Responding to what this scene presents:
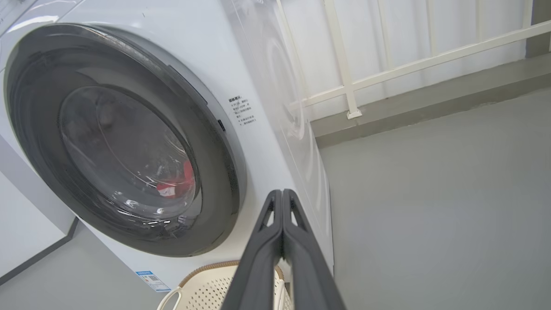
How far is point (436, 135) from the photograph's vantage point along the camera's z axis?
3.006 ft

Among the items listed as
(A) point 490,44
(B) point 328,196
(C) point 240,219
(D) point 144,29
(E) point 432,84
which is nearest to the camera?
(D) point 144,29

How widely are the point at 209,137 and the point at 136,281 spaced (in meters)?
0.840

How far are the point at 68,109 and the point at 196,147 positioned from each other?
0.287 meters

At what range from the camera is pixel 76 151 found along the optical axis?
499mm

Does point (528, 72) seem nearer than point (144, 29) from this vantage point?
No

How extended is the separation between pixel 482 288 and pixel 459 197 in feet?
0.894

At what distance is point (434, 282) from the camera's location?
48.1cm

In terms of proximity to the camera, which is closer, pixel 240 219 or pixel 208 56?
pixel 208 56

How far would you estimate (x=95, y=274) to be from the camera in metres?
1.007

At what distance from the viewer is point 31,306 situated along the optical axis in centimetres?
99.2

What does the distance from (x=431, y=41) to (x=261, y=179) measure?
3.648 feet

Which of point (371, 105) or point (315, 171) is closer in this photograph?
point (315, 171)

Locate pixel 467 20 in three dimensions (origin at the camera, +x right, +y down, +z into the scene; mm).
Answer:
(841, -588, 969)

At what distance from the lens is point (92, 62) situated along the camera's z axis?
1.122ft

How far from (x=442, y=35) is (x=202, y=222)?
126.3 cm

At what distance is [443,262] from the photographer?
0.507 metres

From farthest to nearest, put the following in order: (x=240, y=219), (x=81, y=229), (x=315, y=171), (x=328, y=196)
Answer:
(x=81, y=229) → (x=328, y=196) → (x=315, y=171) → (x=240, y=219)

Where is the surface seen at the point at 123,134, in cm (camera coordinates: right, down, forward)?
(-34.6, -4.8, 51.4)

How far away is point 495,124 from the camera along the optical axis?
2.704 ft

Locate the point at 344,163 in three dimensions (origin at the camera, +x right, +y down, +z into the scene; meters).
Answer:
(0.308, 0.039, 1.011)

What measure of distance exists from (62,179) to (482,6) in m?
1.591

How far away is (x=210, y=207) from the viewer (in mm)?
440
